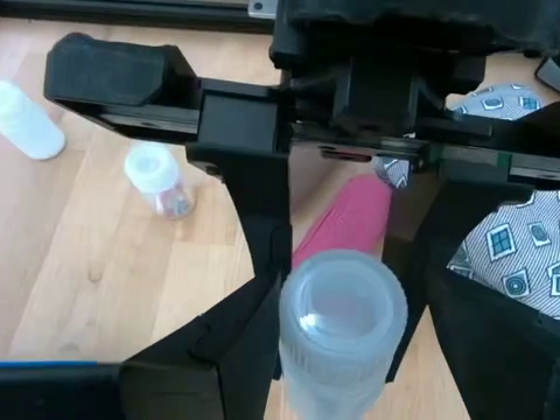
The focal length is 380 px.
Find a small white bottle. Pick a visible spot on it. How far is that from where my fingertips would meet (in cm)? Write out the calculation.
Where the fingertips would meet: at (356, 280), depth: about 11.0 cm
Small white bottle: at (6, 106), depth: about 27.2 cm
Ahead = object depth - fingertip depth = 27.2 - 11.0 = 16.2 cm
Right of the fingertips: about -24.0 cm
Down from the fingertips: about -9.7 cm
Distance = sqrt(ahead^2 + right^2 + down^2) = sqrt(16.2^2 + (-24.0)^2 + (-9.7)^2) = 30.5 cm
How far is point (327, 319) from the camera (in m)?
0.091
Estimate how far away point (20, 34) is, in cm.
37.3
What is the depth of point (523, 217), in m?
0.244
